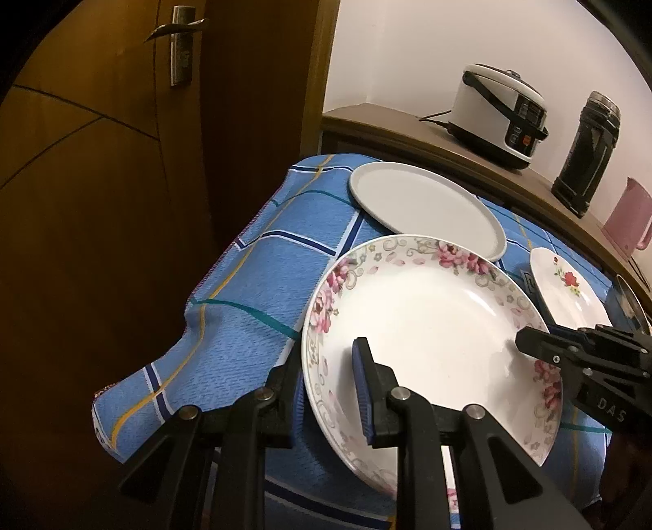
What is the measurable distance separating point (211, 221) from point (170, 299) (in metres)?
0.20

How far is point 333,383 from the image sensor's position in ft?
0.36

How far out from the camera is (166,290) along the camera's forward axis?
0.43 metres

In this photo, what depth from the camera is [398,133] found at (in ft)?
1.14

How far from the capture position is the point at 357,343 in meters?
0.11

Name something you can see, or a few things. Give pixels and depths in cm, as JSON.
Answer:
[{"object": "blue checked tablecloth", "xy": [228, 285], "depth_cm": 16.4}]

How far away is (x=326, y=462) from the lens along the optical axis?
0.293 ft

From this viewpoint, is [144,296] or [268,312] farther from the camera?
[144,296]

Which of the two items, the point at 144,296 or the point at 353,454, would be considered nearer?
the point at 353,454

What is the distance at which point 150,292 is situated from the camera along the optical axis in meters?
0.39

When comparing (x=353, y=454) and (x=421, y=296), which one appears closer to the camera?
(x=353, y=454)

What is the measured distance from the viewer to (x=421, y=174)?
0.32m

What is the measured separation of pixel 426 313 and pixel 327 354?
0.243ft

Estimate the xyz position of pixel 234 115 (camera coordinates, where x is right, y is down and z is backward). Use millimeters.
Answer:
(-155, -272, -325)

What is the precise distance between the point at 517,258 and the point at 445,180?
157 mm

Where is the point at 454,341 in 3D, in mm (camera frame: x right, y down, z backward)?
(81, 39, -142)

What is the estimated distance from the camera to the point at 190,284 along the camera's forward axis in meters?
0.51

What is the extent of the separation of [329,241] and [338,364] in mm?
101
